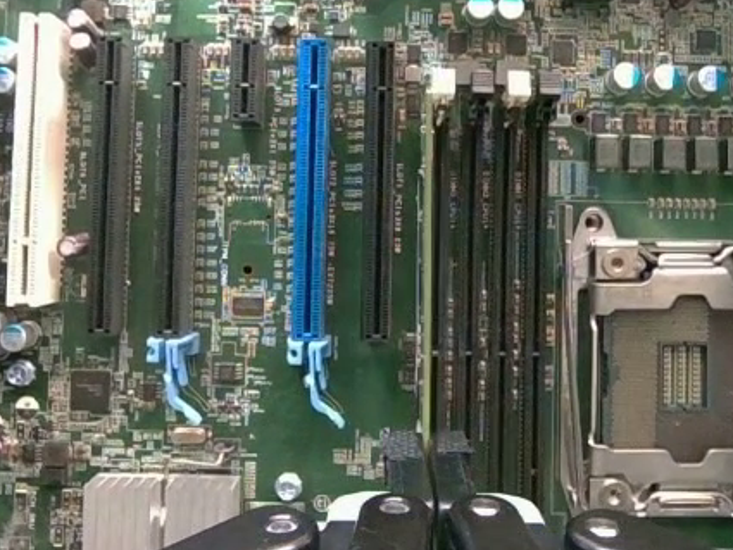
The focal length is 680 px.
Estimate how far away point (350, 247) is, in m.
0.21
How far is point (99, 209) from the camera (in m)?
0.20
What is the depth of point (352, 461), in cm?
20.8
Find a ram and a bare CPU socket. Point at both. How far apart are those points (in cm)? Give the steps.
Ram: pixel (426, 262), depth: about 20.4 cm
Bare CPU socket: pixel (687, 366), depth: about 20.9 cm
Gap across the image: about 8.7 cm
Depth gap = 20.9 - 20.4 = 0.5 cm
Total distance = sqrt(gap across the image^2 + depth gap^2) = sqrt(8.7^2 + 0.5^2) = 8.7 cm
